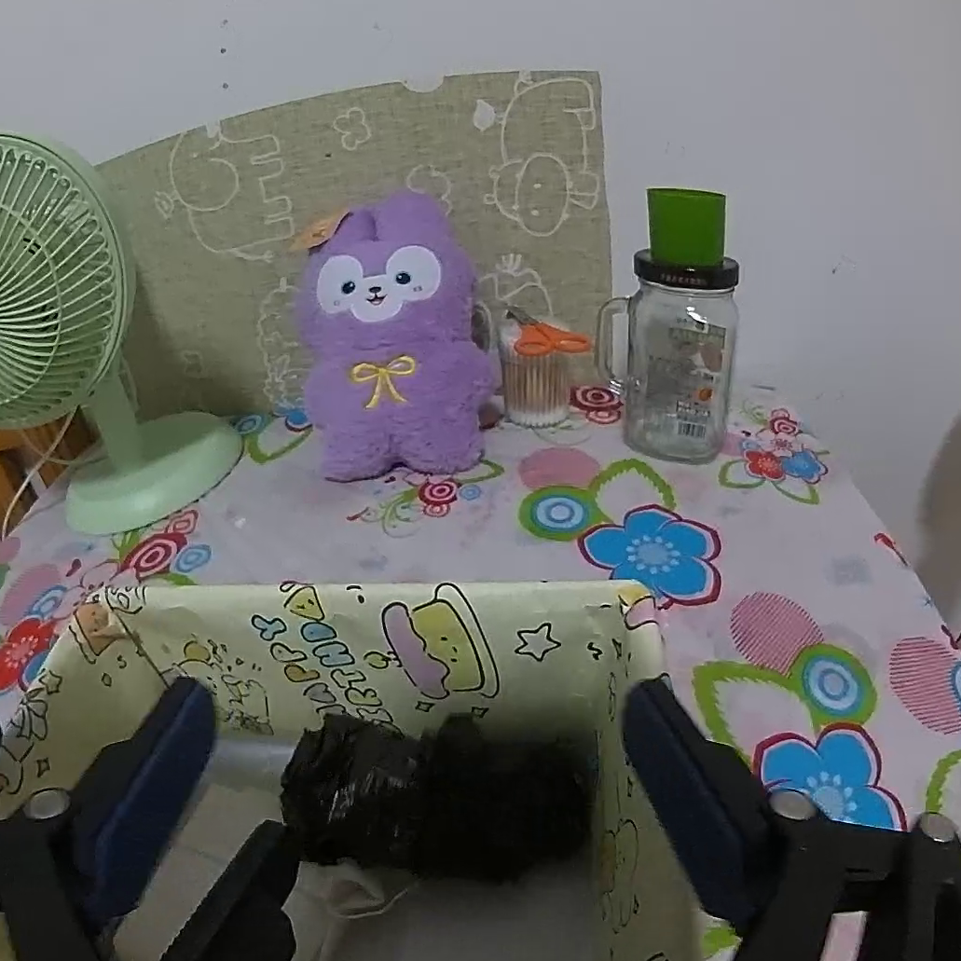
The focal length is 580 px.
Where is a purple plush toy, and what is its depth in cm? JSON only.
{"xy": [390, 350], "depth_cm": 37.3}
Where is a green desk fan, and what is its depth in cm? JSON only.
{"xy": [4, 284], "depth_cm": 25.2}
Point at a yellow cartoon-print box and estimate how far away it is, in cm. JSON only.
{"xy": [330, 629], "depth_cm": 18.0}
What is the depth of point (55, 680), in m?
0.163
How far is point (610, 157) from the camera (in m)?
0.375
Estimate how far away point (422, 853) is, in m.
0.159
